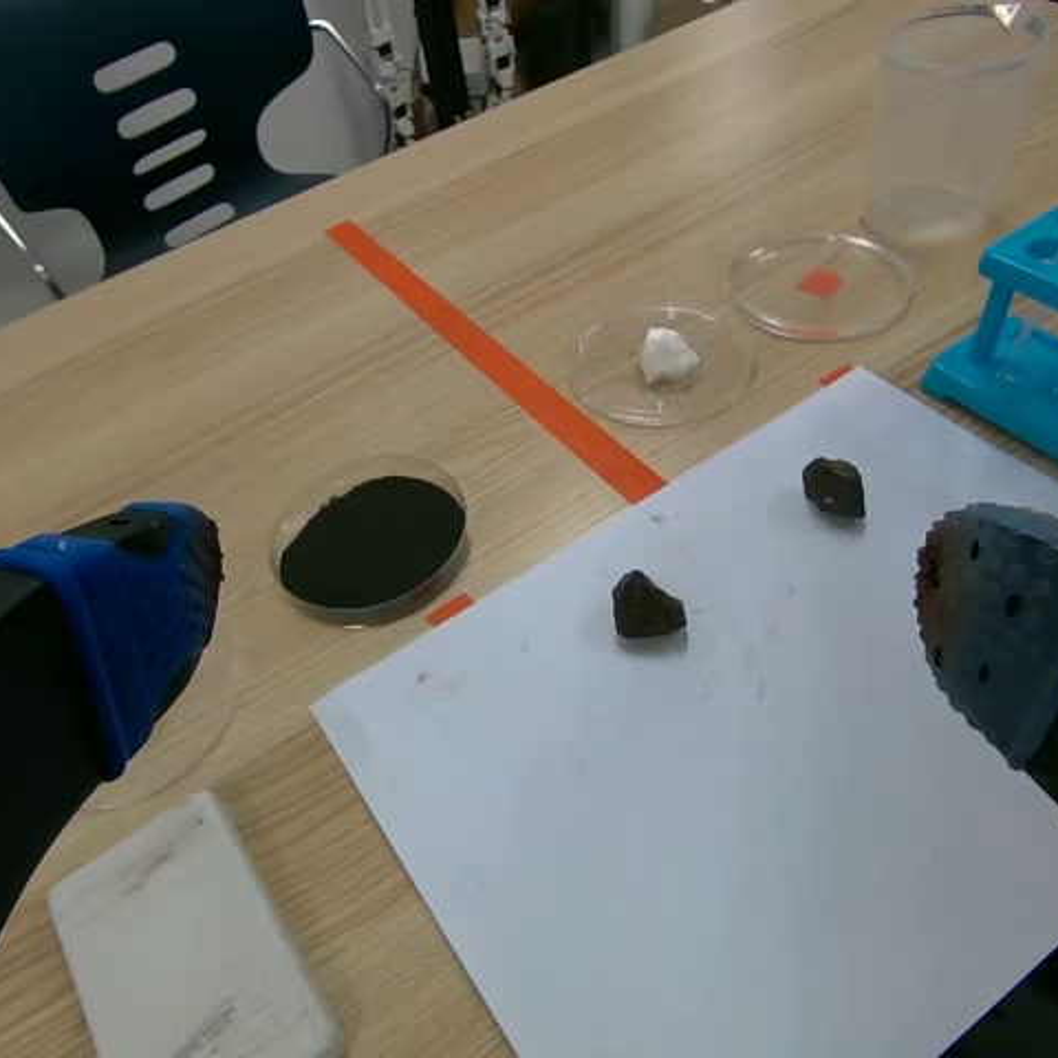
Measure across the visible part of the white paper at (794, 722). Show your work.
Real size ≈ 21.3 cm
Opposite edges: (657, 497), (974, 1018)
Size in the image = sqrt((974 - 657)^2 + (1018 - 497)^2) = 610 px
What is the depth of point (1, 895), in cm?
7.6
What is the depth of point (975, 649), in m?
0.099
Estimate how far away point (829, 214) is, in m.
0.498
